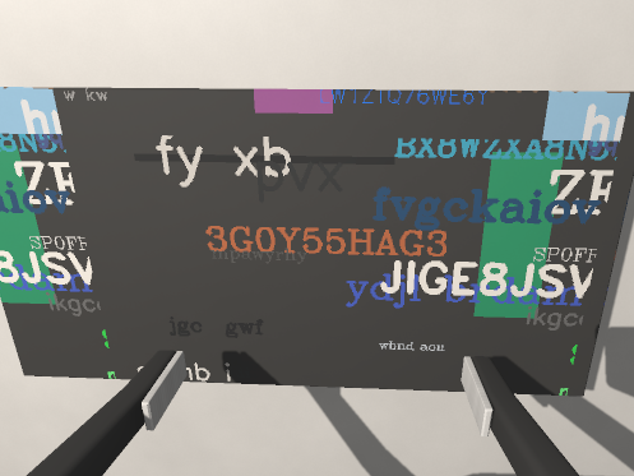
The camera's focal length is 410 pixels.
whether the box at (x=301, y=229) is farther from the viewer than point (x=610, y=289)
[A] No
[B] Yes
A
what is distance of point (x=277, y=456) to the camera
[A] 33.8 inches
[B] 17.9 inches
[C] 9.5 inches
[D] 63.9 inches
C
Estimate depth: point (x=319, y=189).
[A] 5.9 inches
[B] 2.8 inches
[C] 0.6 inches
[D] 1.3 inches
A
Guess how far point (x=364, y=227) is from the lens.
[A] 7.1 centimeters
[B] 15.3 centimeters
B
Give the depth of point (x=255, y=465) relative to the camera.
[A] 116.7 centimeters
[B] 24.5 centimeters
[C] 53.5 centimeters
B
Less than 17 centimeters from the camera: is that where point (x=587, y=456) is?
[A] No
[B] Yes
A
